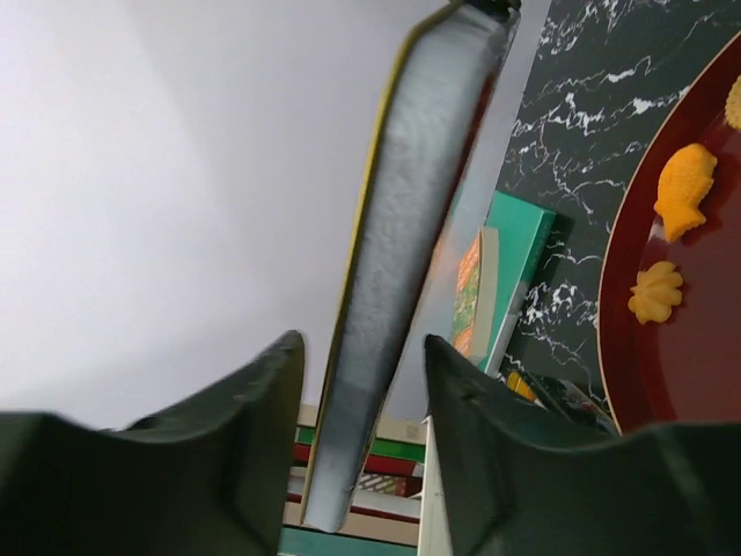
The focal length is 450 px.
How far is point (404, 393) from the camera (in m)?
0.849
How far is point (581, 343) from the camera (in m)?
0.405
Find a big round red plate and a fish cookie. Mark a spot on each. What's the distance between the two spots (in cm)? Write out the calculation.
Big round red plate: pixel (675, 370), depth: about 28.8 cm
Fish cookie: pixel (686, 180), depth: about 29.5 cm
Gap in the image plane: about 12.5 cm
Depth gap = 29.5 - 28.8 = 0.7 cm
Total distance = sqrt(gap in the image plane^2 + depth gap^2) = sqrt(12.5^2 + 0.7^2) = 12.5 cm
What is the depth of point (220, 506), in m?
0.063
